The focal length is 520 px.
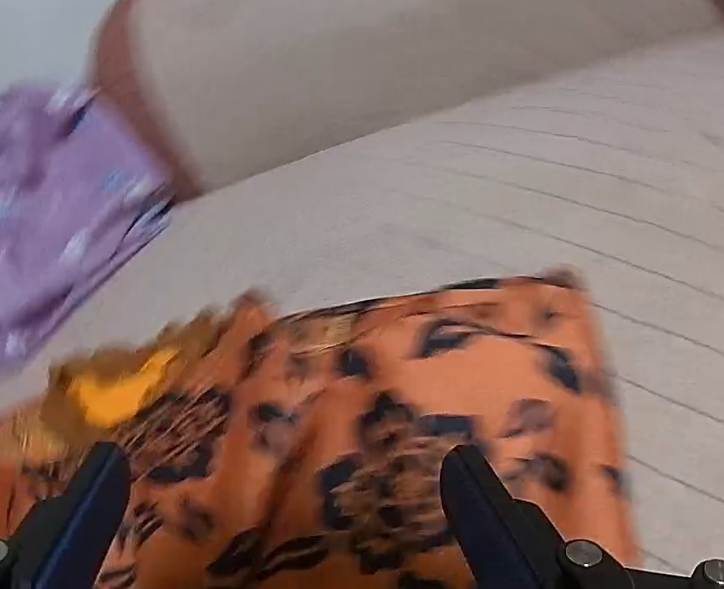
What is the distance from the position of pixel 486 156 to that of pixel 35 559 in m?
0.381

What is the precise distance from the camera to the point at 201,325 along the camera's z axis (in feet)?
1.060

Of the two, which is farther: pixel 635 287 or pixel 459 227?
pixel 459 227

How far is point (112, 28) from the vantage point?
1.609 feet

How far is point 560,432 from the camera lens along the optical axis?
0.190m

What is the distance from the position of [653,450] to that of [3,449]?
1.327 feet

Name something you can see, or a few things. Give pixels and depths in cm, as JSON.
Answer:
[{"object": "padded backrest", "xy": [396, 38], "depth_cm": 42.9}]

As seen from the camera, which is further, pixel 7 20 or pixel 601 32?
pixel 7 20

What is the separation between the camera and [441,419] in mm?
216

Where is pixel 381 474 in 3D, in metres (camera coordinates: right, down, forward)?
(0.010, 0.076, 0.209)

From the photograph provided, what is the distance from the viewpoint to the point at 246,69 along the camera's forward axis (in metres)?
0.443

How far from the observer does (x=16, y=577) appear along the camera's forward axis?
0.190ft

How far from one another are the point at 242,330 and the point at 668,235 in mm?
263

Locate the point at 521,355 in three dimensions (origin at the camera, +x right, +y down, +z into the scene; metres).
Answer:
(0.073, 0.027, 0.224)

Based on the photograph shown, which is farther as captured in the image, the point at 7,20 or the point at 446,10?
the point at 7,20

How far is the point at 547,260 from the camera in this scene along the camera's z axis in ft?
0.944

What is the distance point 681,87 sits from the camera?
356 mm

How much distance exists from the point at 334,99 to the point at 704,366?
0.381 metres
